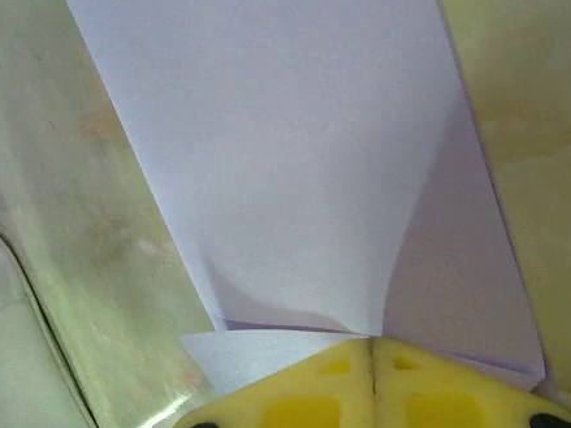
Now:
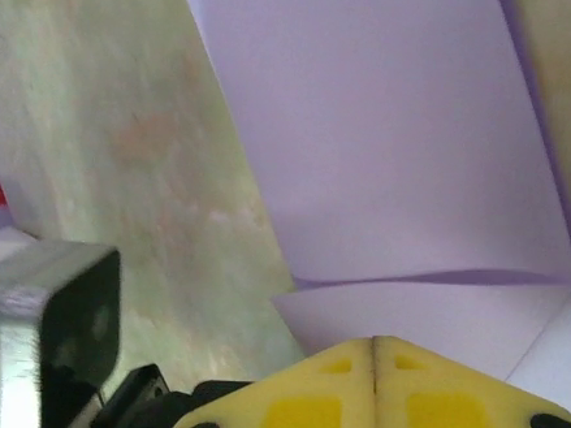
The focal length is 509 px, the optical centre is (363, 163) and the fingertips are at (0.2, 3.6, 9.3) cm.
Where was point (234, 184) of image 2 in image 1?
[154, 214]
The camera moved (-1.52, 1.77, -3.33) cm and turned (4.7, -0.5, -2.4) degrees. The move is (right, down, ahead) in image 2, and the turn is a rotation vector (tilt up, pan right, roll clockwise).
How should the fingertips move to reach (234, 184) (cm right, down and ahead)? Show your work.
In image 1: (154, 214)
Lens distortion: small
Without the rotation = (154, 214) rotated by (-4.7, 0.5, 2.4) degrees = (154, 248)
Shift in x = 154 - 234 = -80 px
Pixels from centre = 154 - 363 = -209 px
Depth = (focal length · move right - pixels from centre · move ahead) / shift = (509 · (-1.52) - (-209) · (-3.33)) / (-80) = (-773.68 - 695.97) / (-80) = -1469.65 / (-80) = 18.4 cm
Right of the camera = (x - centre x) · depth / focal length = (234 - 363) · 18.4 / 509 = -4.7 cm
Down from the camera = (y - centre y) · depth / focal length = (184 - 163) · 18.4 / 509 = 0.8 cm
Offset = (right, down, depth) - fingertips = (-4.7, 0.8, 18.4) - (0.2, 3.6, 9.3) = (-4.9, -2.8, 9.1) cm
Between the fingers? no
